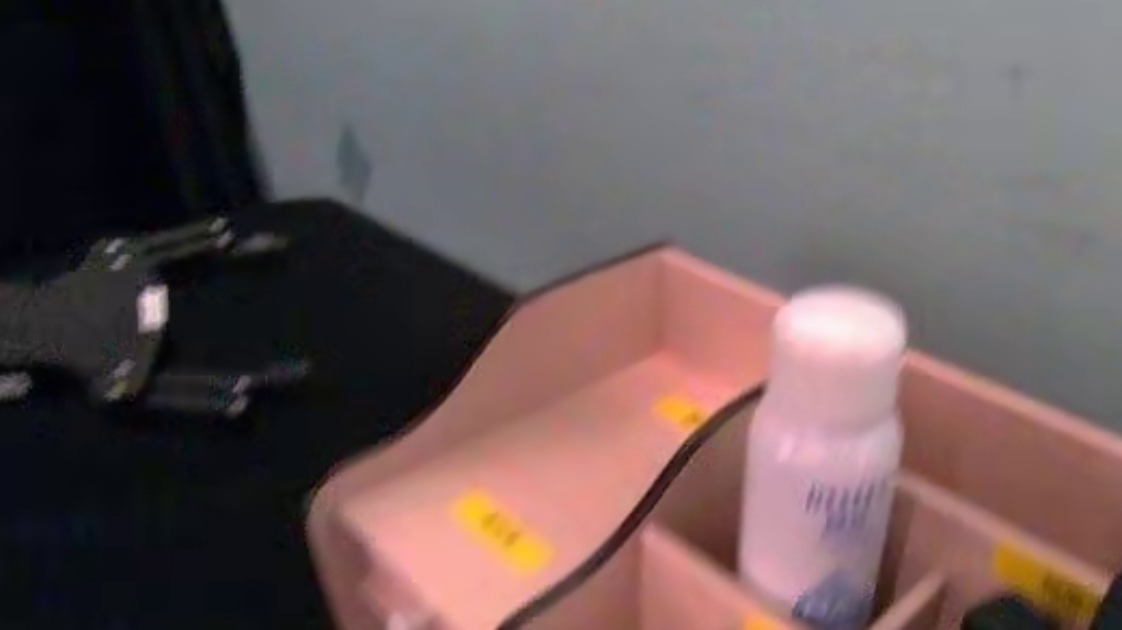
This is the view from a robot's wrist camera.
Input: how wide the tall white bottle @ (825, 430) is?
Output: Around 4.0 cm across.
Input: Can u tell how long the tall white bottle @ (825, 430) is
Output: Estimated 9.9 cm.
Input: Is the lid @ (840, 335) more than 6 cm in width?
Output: No.
